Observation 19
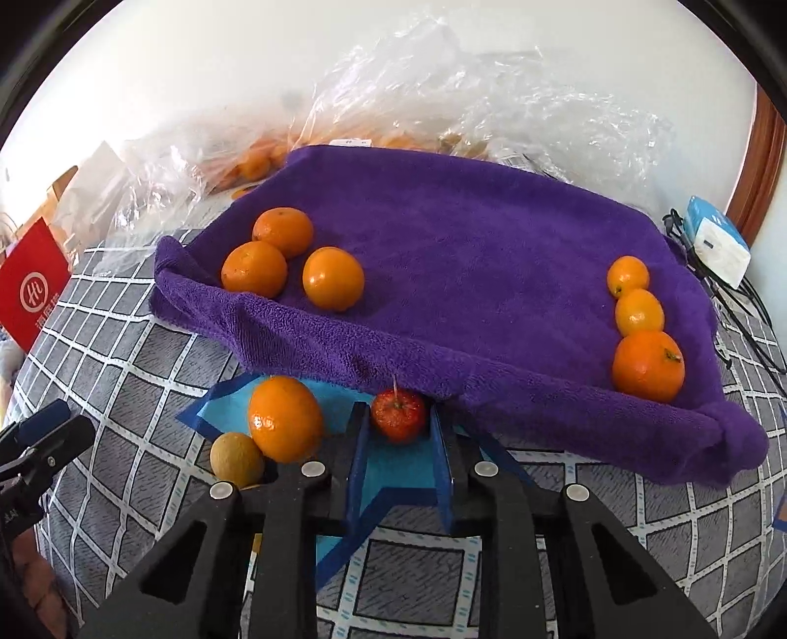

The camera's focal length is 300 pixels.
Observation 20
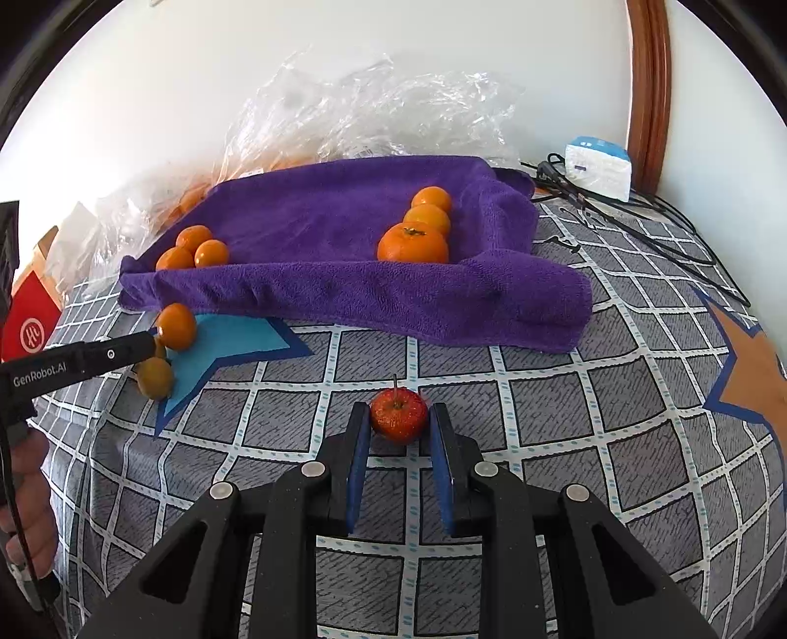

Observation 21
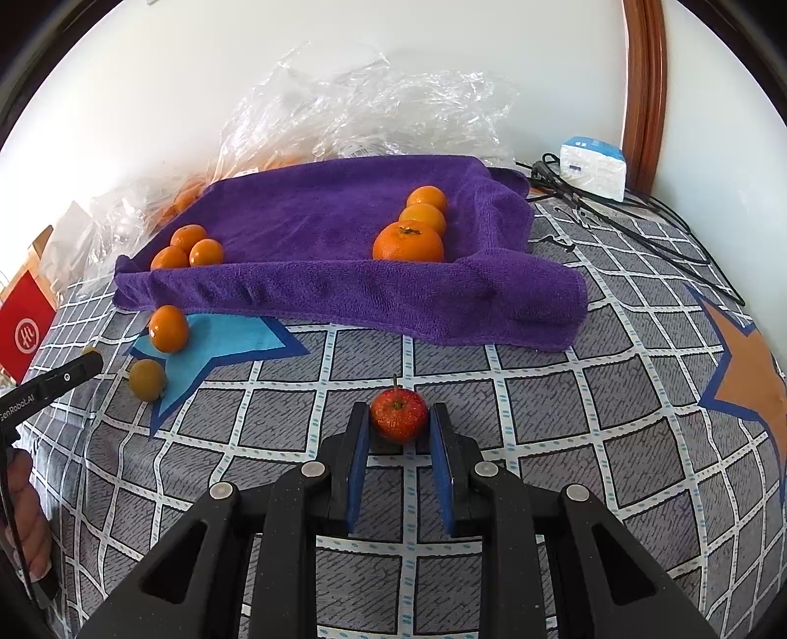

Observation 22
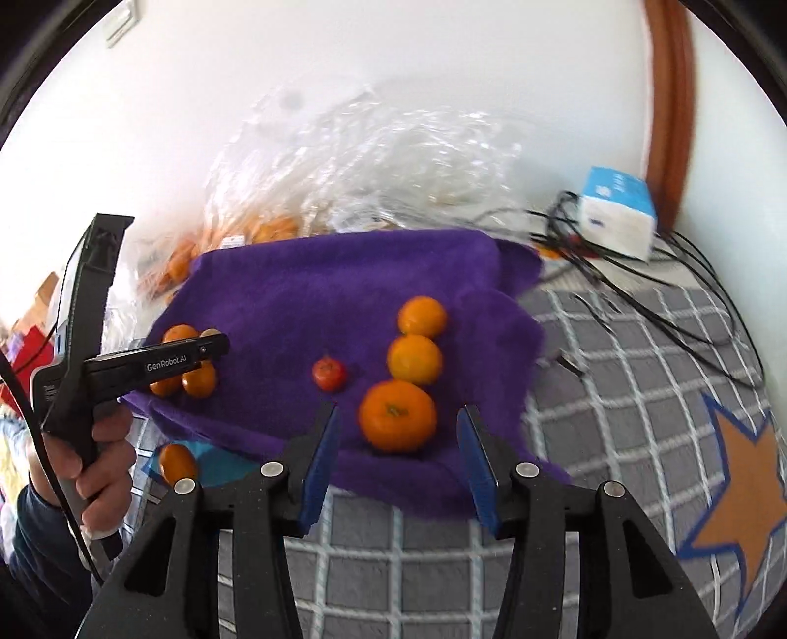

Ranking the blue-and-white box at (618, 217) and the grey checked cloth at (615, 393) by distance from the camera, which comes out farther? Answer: the blue-and-white box
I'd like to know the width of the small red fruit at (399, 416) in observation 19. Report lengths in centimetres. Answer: 2 cm
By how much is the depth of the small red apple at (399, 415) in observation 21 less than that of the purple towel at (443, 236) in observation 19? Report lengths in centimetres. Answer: 9 cm
